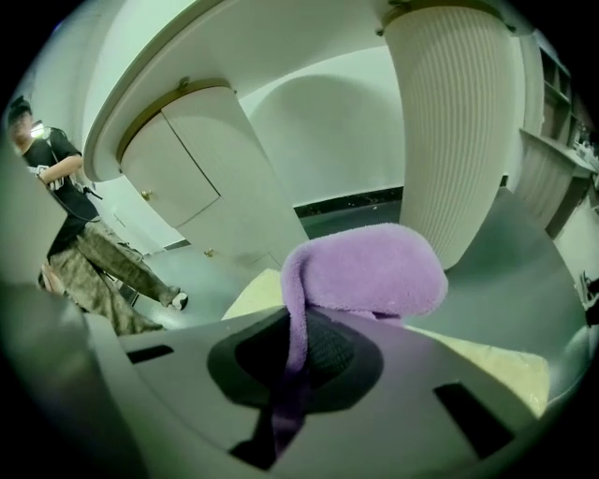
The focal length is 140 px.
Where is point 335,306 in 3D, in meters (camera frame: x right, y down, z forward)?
(0.026, 0.049, 0.094)

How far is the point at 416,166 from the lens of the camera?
281mm

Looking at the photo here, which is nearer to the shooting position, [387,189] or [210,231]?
[210,231]

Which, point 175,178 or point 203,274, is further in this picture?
point 203,274

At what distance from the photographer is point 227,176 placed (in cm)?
28.2

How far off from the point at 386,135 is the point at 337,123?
0.758 ft

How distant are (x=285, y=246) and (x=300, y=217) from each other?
1.609 ft

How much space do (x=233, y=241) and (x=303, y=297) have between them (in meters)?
0.326

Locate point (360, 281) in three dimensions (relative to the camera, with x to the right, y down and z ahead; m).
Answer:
(0.044, 0.030, 0.094)

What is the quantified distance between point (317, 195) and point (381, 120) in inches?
20.16

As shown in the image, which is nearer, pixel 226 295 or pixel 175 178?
pixel 175 178

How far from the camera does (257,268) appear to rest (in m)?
0.457

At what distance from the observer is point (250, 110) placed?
1.671ft

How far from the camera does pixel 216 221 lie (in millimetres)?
316

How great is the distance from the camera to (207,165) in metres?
0.245

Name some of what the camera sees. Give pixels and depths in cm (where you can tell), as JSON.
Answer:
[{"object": "seat", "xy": [492, 370]}, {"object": "cloth", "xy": [365, 266], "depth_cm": 9.5}]

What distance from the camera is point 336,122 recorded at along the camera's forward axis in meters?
0.511

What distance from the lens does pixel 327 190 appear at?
78.0 cm
